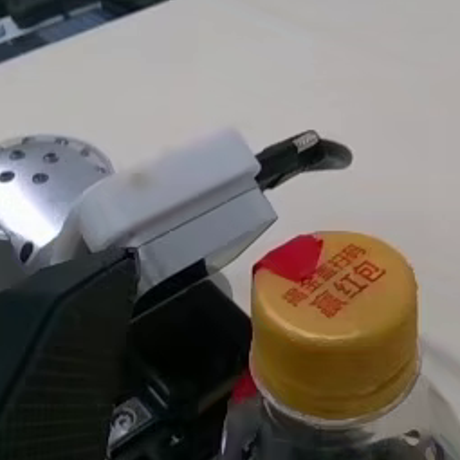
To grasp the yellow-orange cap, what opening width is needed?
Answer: Approximately 27 mm.
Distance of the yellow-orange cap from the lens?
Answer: Looks like 112 mm.
